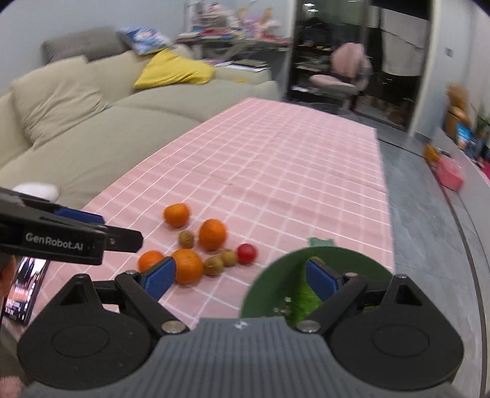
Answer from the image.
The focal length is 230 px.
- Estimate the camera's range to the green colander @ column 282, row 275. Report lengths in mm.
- Estimated at 247 mm.
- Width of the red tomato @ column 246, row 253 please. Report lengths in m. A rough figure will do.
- It measures about 0.03 m.
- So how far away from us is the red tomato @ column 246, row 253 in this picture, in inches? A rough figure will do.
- 12 in.
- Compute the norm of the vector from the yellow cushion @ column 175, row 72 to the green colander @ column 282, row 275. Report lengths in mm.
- 1314 mm or so.
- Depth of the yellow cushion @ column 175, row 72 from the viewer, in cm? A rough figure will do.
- Roughly 114 cm from the viewpoint.
